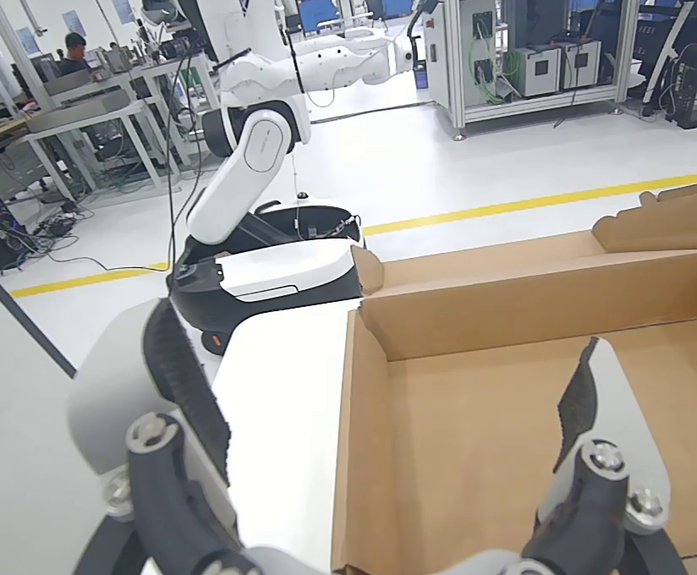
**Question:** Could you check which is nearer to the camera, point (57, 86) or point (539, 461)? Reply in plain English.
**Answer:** That's point (539, 461).

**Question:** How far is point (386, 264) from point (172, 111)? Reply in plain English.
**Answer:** 331.7 centimeters or so.

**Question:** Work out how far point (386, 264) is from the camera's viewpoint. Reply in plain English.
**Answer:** It's 60.6 centimeters away.

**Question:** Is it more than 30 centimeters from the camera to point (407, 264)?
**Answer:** Yep

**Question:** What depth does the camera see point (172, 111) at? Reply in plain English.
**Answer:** 329.2 centimeters.

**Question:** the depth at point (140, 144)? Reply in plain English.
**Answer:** Roughly 318.8 centimeters.

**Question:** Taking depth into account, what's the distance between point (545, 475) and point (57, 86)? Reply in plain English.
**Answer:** 418.9 centimeters

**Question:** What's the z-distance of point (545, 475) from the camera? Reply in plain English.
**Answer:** The camera is 25.7 centimeters from point (545, 475).

